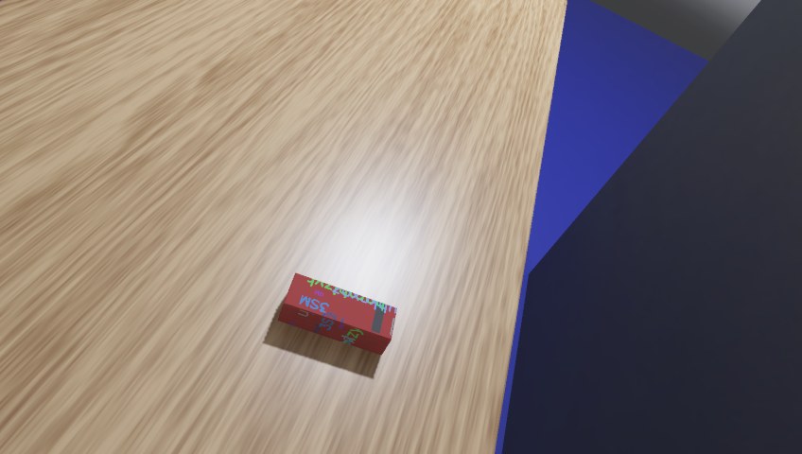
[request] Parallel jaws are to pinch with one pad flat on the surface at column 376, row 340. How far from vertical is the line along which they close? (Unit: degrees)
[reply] 89
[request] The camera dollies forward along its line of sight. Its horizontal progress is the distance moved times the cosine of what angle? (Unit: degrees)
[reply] 42
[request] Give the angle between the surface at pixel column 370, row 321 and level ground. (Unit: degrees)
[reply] 0
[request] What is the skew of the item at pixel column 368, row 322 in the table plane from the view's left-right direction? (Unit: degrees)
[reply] 9
